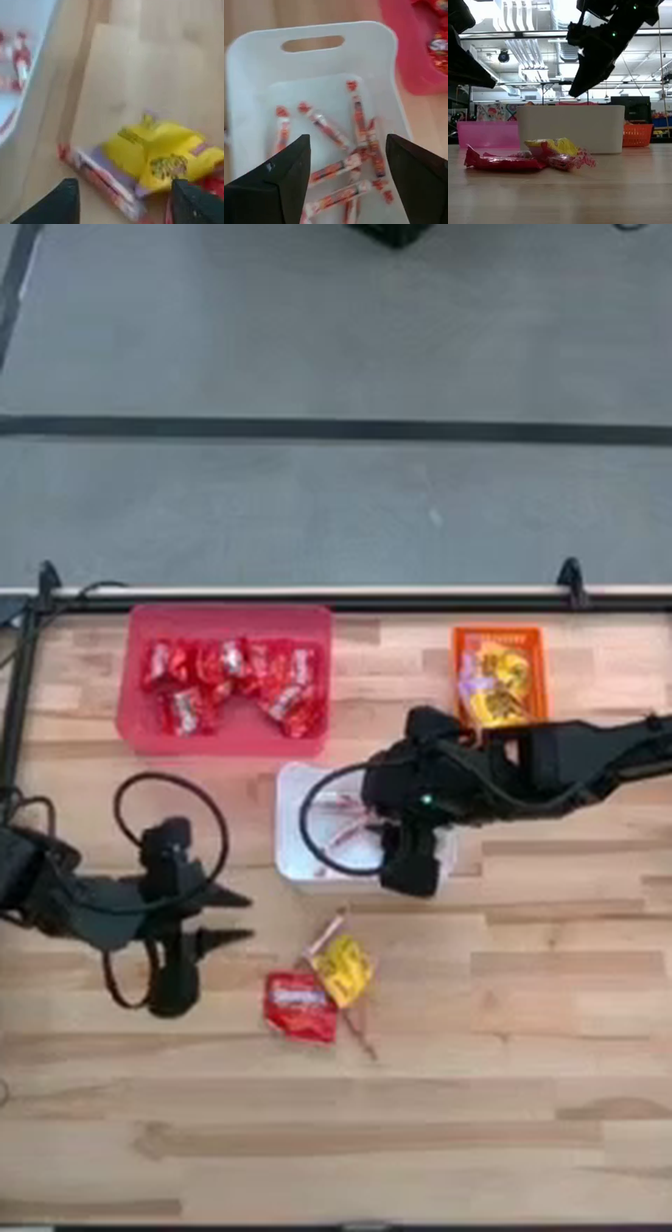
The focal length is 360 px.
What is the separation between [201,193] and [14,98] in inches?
8.13

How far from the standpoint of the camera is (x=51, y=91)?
0.289 m

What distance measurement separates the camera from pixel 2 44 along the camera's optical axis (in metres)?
0.311

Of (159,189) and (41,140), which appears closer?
(159,189)

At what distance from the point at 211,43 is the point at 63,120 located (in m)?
0.176

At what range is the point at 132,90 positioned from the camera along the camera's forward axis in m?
0.300

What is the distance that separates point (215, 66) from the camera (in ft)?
1.093

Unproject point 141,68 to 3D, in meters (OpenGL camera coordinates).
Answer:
(0.025, 0.038, -0.320)

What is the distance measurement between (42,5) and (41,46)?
4.48 inches

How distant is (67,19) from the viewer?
36.0 centimetres

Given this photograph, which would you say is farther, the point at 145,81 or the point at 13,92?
the point at 145,81

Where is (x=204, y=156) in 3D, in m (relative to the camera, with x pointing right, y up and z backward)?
(0.058, -0.028, -0.225)

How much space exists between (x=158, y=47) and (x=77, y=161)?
0.157 metres

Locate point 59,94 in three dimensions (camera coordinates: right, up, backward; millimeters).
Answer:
(-43, 13, -287)

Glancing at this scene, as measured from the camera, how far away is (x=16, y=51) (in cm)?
28.6

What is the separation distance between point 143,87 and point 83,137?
0.246ft

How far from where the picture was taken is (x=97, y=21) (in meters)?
0.362

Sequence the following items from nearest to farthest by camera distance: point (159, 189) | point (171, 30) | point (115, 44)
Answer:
1. point (159, 189)
2. point (115, 44)
3. point (171, 30)

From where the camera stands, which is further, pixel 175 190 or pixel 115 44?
pixel 115 44

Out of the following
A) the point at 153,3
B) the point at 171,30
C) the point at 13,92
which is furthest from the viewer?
the point at 153,3

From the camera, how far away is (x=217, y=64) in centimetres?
33.5

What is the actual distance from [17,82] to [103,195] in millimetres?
114

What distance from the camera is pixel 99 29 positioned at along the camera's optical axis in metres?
0.354
